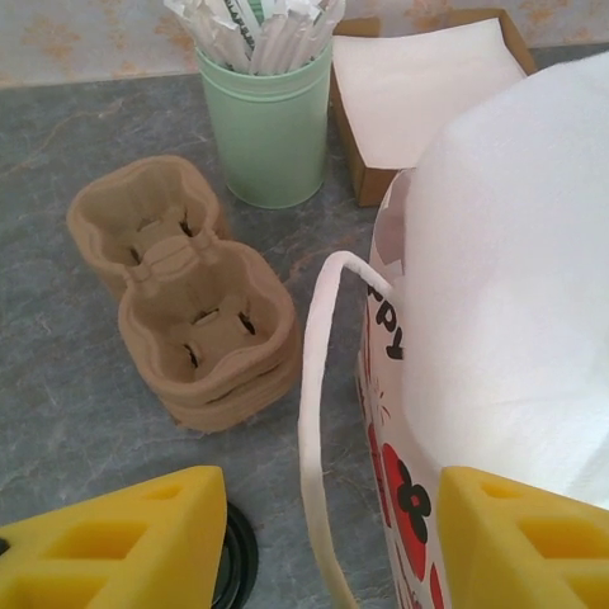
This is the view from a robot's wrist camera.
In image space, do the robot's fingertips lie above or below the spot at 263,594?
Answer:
above
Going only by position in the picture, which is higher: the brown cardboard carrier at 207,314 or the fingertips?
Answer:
the brown cardboard carrier at 207,314
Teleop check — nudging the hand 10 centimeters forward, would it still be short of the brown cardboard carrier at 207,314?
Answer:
yes
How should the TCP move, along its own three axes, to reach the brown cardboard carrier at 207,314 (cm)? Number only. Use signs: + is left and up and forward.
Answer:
[9.1, -9.4, 25.8]
